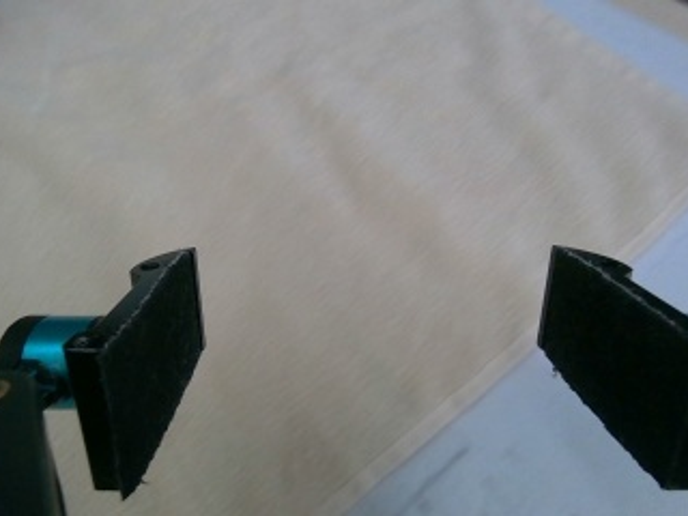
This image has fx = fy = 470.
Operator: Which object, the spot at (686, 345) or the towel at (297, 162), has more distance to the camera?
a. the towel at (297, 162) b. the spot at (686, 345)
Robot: a
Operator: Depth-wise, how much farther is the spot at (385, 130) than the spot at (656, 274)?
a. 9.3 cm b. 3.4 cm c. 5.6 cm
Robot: b
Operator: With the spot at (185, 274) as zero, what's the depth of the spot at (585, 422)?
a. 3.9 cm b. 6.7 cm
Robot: b
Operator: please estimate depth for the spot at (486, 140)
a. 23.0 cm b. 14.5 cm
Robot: a
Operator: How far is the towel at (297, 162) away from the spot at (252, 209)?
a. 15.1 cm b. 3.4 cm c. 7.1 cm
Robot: b
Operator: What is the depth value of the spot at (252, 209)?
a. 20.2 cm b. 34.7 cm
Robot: a
